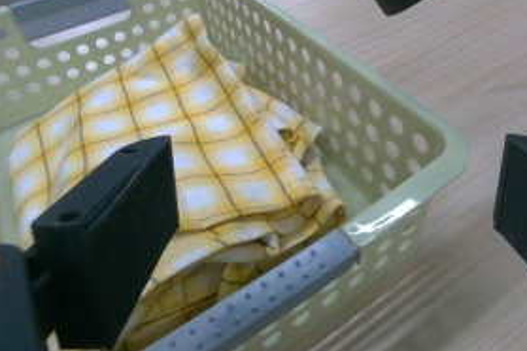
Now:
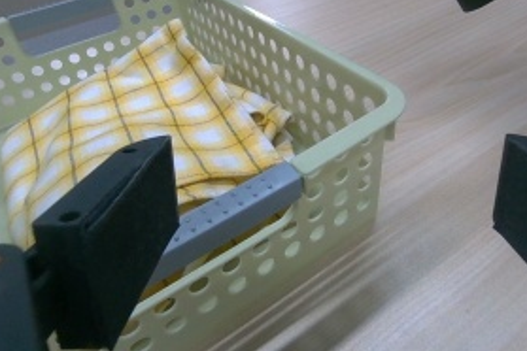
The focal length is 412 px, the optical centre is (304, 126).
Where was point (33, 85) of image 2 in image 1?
[39, 79]
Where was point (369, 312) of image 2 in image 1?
out of view
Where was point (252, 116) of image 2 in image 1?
[280, 133]
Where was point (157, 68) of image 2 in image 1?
[175, 70]
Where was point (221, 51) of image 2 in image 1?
[243, 48]
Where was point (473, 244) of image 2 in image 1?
[521, 290]
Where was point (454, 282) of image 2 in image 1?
[502, 336]
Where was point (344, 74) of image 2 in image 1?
[393, 105]
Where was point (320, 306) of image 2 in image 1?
out of view
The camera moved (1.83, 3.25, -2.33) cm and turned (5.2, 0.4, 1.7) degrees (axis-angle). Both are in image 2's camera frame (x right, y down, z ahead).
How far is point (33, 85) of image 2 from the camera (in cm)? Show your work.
Same point in image 1: (39, 79)
Lens distortion: small
Without the rotation = (39, 79) rotated by (-5.2, -0.4, -1.7) degrees = (36, 124)
Disparity in y = 124 − 85 = 39 px
Pixels from centre = 124 − 126 = -2 px
Depth = (focal length × move down − pixels from centre × move ahead) / disparity = (412 × 3.25 − (-2) × (-2.33)) / 39 = (1339 − 4.66) / 39 = 1334.34 / 39 = 34.2 cm
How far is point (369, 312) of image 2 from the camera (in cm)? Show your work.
Same point in image 1: out of view, so can't triangulate
Depth ≈ 19.0 cm
